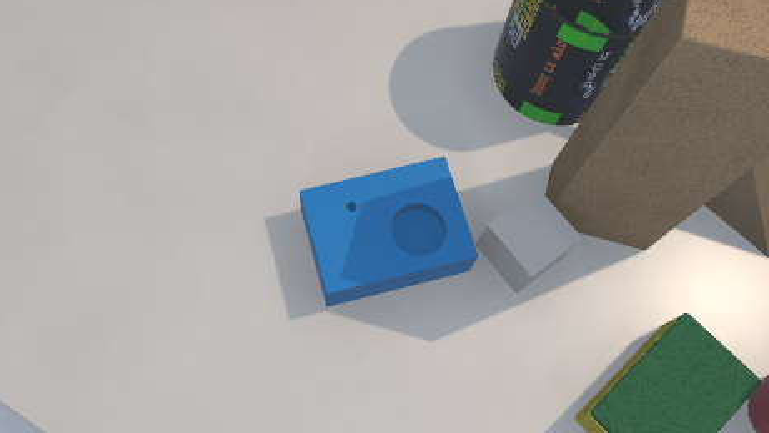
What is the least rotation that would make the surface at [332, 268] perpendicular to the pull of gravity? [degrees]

1

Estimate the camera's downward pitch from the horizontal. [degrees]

70

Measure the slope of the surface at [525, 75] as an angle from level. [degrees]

89

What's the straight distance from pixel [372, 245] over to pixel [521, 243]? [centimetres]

9.3

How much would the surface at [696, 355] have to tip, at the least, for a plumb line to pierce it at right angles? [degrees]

0

